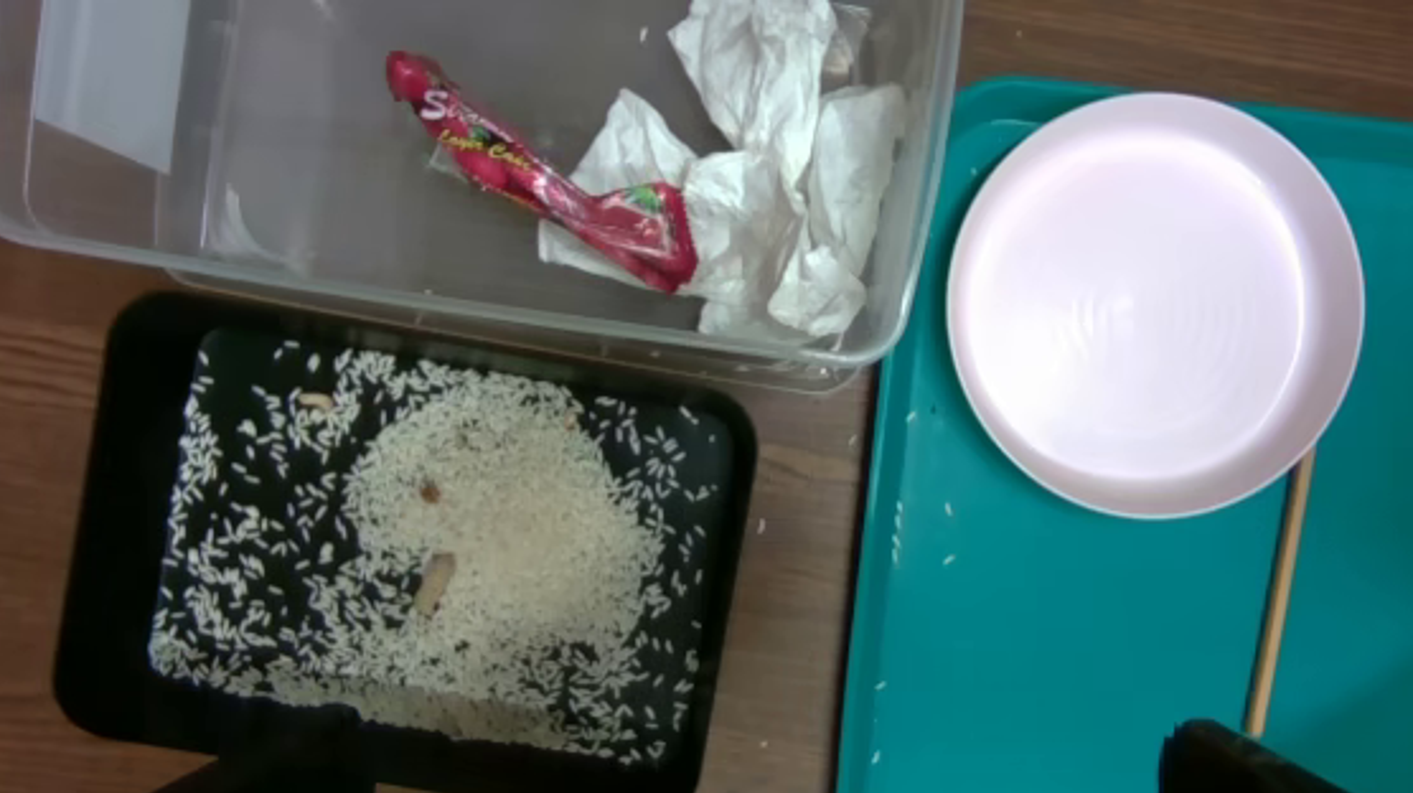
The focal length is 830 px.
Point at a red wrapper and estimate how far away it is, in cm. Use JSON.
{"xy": [628, 219], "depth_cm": 34.2}
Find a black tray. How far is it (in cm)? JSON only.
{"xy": [125, 702], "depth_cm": 37.0}
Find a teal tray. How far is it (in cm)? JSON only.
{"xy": [1040, 649], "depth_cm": 38.5}
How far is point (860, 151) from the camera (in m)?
0.330
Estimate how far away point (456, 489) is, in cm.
37.5
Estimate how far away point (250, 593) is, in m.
0.374
